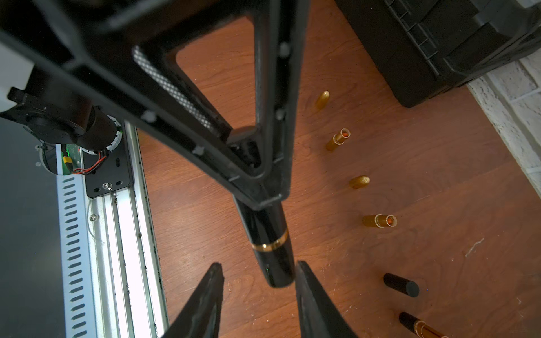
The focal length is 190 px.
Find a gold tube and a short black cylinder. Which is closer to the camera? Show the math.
Gold tube: pixel (337, 141), depth ≈ 33.3 cm
Short black cylinder: pixel (404, 285), depth ≈ 27.4 cm
Depths: 27.4 < 33.3
Answer: short black cylinder
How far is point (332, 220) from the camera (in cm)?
33.2
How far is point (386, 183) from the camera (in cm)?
35.7
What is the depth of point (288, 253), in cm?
11.5
